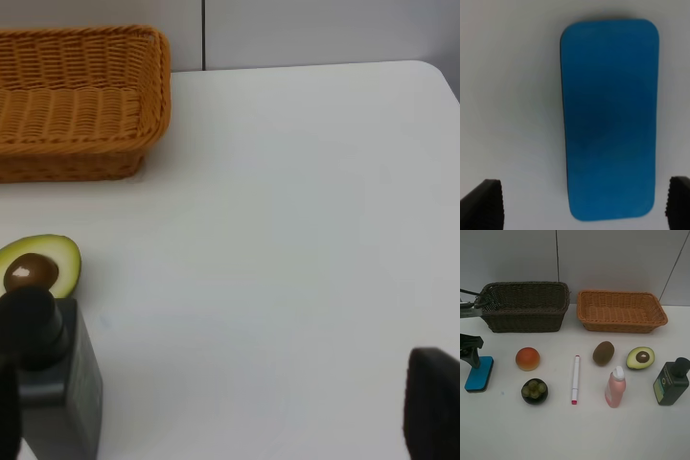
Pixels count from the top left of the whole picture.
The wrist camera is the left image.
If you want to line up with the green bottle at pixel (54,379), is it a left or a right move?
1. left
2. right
1
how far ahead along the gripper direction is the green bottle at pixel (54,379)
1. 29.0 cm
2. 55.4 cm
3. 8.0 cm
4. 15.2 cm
4
